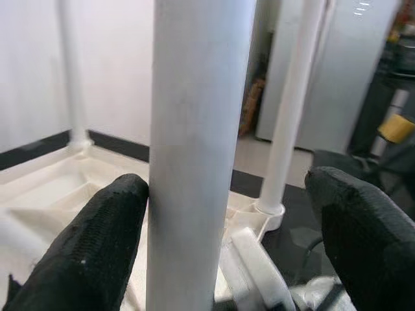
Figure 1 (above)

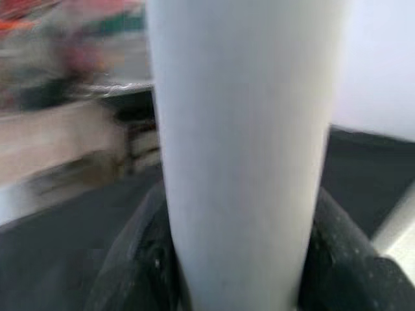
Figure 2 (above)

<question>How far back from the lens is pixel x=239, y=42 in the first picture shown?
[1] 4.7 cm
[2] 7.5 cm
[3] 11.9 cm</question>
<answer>2</answer>
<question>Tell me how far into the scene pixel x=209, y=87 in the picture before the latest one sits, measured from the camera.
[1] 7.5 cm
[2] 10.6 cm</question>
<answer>1</answer>
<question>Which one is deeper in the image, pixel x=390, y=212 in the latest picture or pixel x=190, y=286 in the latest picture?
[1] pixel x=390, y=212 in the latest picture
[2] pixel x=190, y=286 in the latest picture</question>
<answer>1</answer>
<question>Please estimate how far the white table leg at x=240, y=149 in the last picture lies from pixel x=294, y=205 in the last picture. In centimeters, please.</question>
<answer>1.6 cm</answer>
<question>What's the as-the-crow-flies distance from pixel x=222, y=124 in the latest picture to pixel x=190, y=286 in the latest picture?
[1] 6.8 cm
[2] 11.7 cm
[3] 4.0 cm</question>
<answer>3</answer>
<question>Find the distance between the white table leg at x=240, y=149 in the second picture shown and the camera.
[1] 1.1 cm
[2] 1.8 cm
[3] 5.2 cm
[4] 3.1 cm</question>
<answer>3</answer>
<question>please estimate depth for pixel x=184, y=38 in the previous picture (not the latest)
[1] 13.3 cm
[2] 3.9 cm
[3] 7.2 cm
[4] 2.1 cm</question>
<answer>3</answer>
